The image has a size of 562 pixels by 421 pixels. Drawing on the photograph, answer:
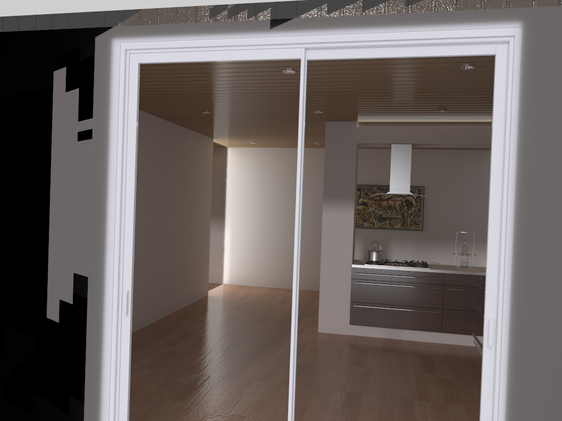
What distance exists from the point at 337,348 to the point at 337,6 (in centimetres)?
393

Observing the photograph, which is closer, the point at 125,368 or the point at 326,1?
the point at 326,1

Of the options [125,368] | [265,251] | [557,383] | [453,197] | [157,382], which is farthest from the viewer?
[265,251]

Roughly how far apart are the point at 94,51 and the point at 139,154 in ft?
9.57

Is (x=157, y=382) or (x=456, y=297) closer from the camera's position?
(x=157, y=382)

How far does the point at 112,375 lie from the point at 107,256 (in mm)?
750

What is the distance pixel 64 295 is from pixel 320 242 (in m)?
6.44

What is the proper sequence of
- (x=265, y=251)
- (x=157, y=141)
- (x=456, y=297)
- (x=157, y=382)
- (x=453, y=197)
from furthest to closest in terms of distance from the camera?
(x=265, y=251) → (x=453, y=197) → (x=157, y=141) → (x=456, y=297) → (x=157, y=382)

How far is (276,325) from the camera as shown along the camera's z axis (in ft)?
21.4

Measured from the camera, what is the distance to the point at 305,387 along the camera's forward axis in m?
4.34

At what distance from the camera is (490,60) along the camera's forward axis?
3.43m

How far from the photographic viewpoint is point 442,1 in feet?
8.56

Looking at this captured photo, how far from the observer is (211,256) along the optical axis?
31.7 ft

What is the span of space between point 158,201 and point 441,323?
3.89 meters

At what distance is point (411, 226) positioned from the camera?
8815 millimetres

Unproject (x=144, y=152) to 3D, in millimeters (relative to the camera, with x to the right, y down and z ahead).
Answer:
(-1686, -722, 6016)

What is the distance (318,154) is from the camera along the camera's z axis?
9185mm

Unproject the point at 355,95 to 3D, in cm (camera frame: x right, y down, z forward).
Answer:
(72, -111, 468)

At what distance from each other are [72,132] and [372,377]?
3425 millimetres

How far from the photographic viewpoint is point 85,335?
3081 millimetres

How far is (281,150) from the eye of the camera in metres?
9.34

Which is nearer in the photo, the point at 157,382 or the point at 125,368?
the point at 125,368

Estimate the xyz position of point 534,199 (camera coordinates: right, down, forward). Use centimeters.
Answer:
(131, -6, 252)
